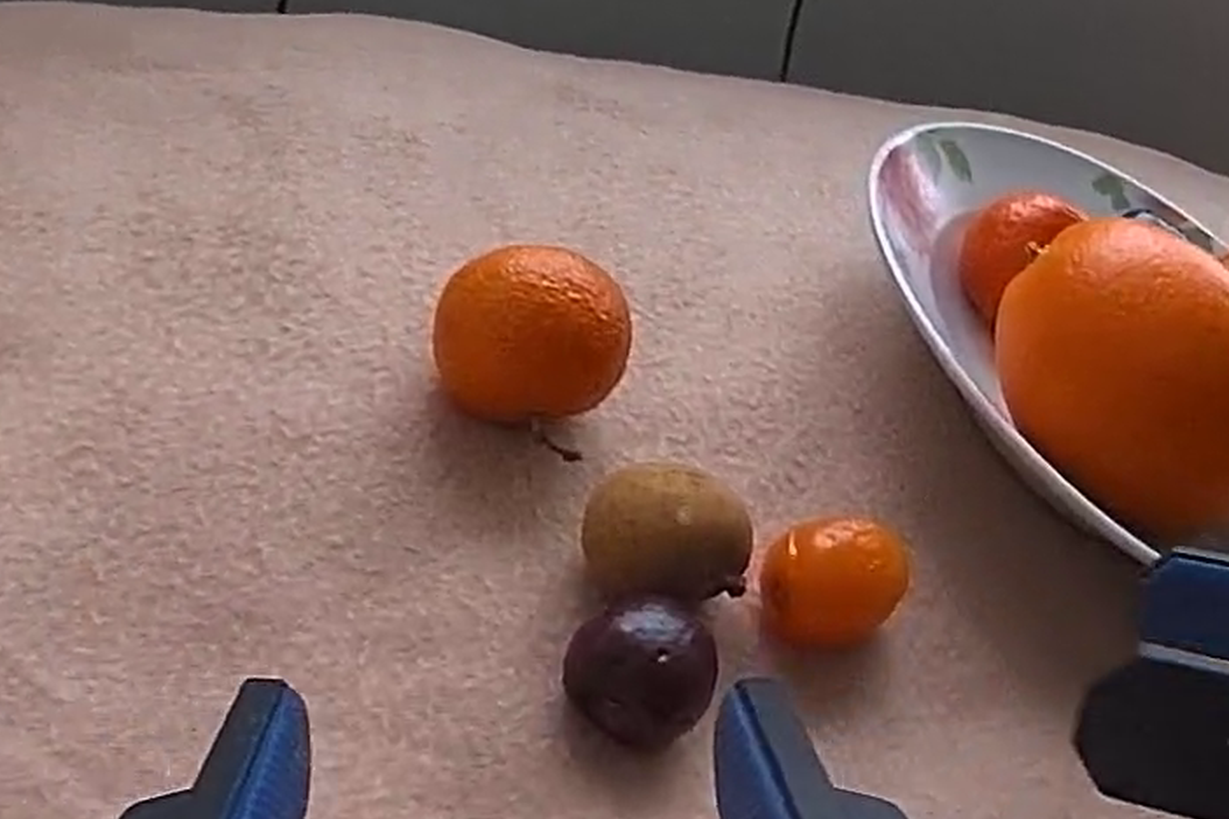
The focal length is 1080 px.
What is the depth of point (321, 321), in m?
0.218
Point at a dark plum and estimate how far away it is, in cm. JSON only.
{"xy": [641, 671], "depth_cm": 16.3}
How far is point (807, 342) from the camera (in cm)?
25.2
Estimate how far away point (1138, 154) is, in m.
0.415
